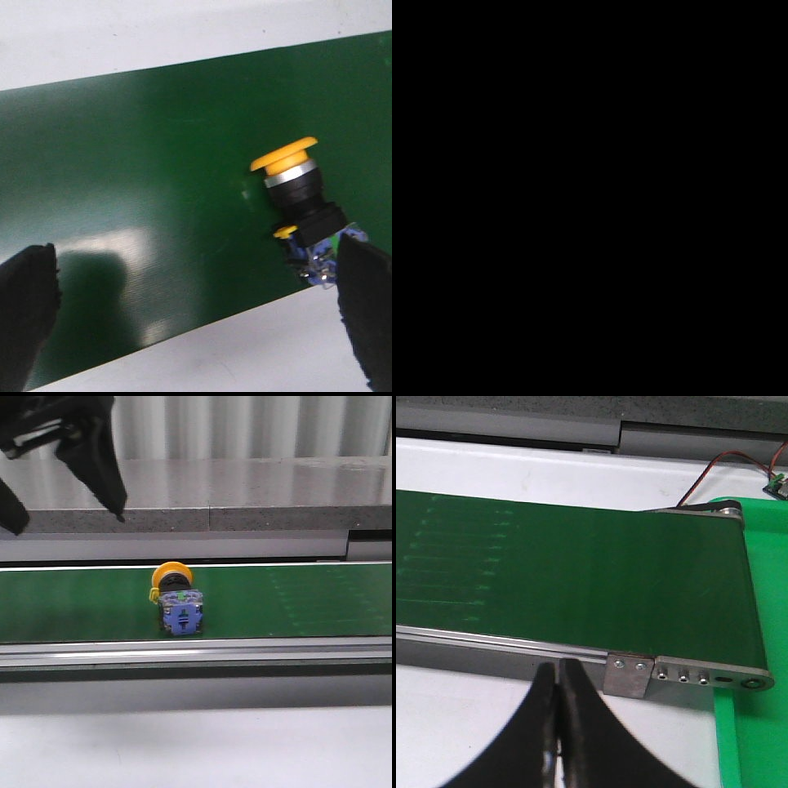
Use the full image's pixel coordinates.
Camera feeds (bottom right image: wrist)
Does the green tray at (780, 641) appear on the left or right relative to the tool tip? -> right
Work out how far left or right the end bracket at (628, 676) is from the claw. -> right: 50 millimetres
How far does the hand need to go straight ahead to be even with the green tray at (780, 641)? -> 222 millimetres
How far does the TCP still need to travel forward to reach the level of the end bracket at (628, 676)? -> 161 millimetres
